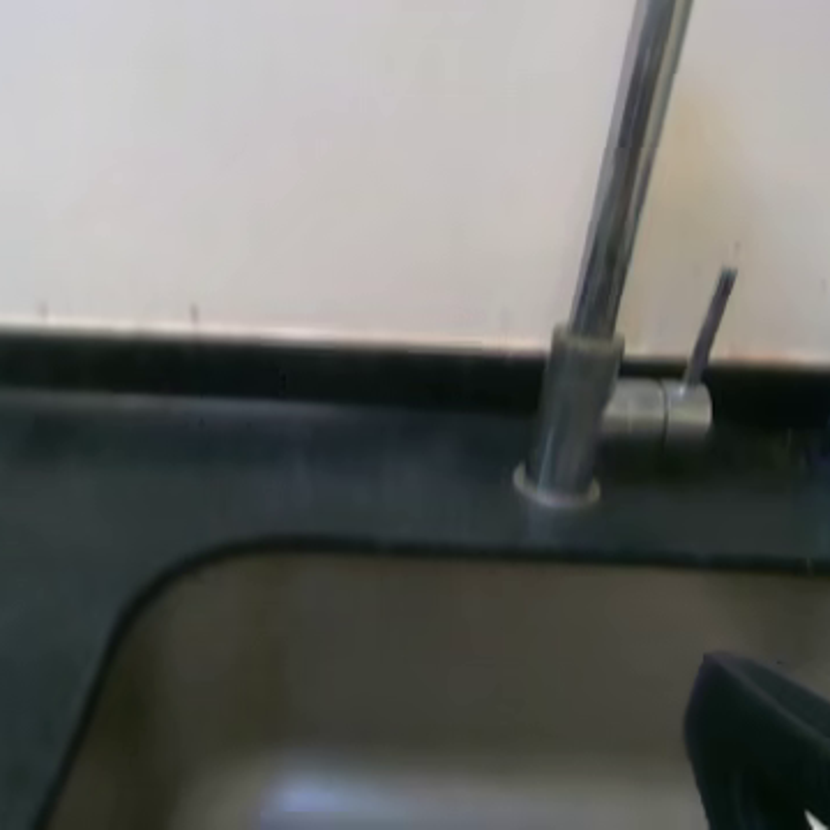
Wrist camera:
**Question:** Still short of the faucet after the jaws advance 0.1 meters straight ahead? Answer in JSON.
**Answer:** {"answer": true}

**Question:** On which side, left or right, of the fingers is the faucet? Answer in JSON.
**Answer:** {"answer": "right"}

